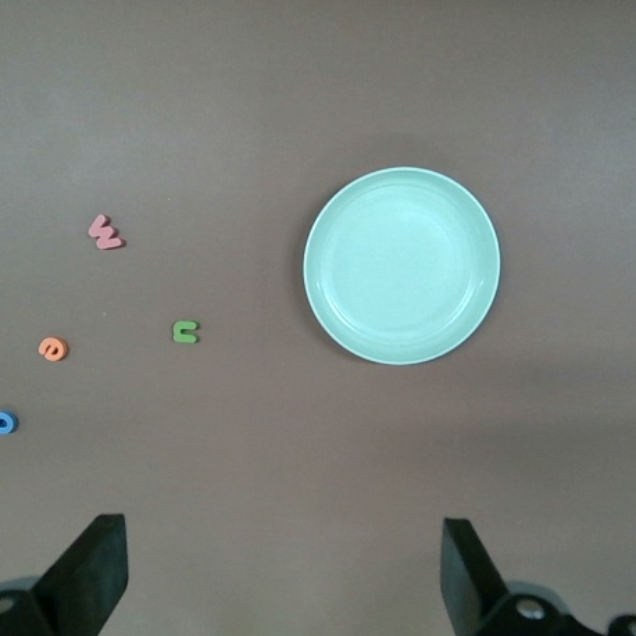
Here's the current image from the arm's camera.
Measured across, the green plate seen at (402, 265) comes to 19.8 centimetres.
